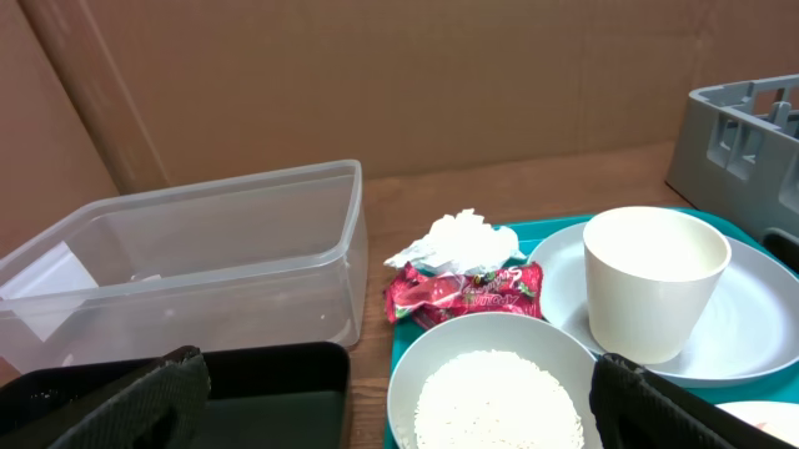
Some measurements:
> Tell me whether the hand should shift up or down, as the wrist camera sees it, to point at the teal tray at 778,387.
down
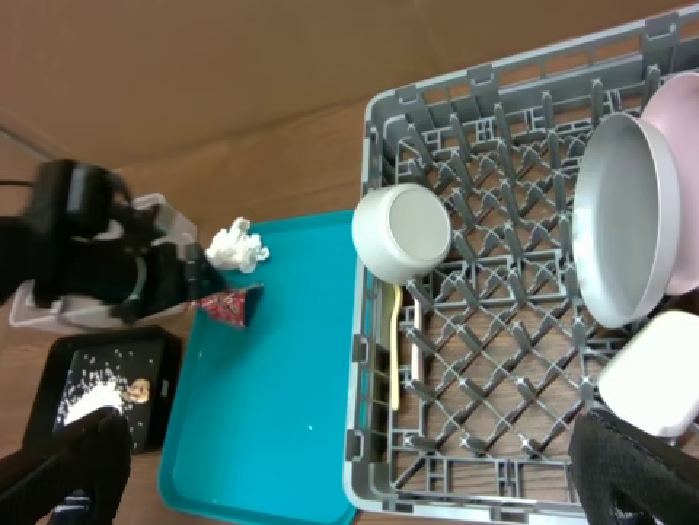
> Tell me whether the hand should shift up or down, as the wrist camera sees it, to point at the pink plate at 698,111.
up
